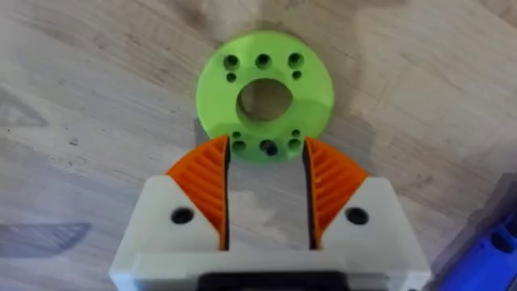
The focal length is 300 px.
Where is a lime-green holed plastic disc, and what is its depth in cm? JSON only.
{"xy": [266, 55], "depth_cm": 18.8}
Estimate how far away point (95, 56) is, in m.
0.20
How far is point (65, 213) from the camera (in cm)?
26.0
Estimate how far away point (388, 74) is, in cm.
20.9
